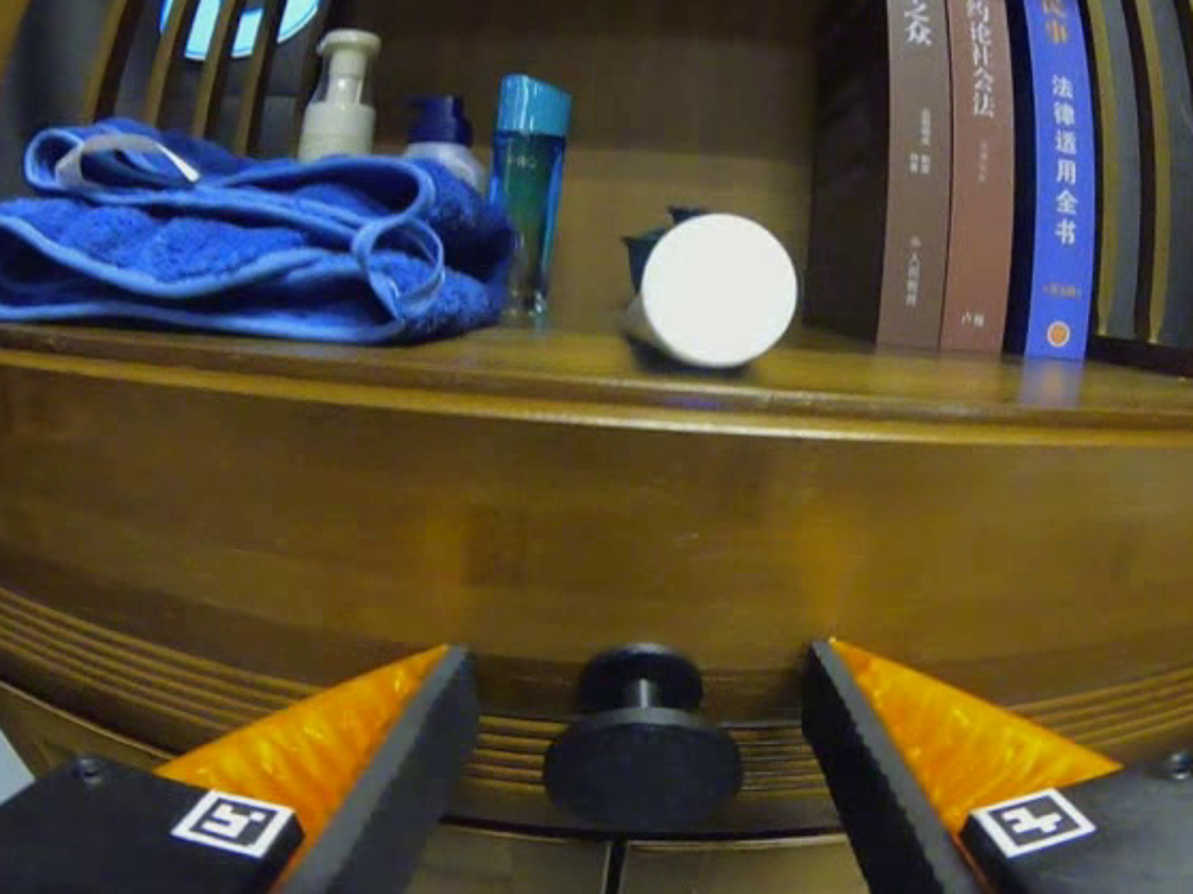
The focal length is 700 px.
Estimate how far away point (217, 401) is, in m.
0.128
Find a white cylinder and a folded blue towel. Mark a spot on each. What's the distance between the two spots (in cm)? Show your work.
White cylinder: pixel (717, 291), depth ≈ 16.4 cm
Folded blue towel: pixel (234, 244), depth ≈ 16.0 cm
Offset across the image ≈ 12.7 cm
Depth offset = 16.4 − 16.0 = 0.4 cm
Distance = √(offset across the image² + depth offset²) = √(12.7² + 0.4²) = 12.7 cm
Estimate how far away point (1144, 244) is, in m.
0.294
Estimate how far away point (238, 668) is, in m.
0.137
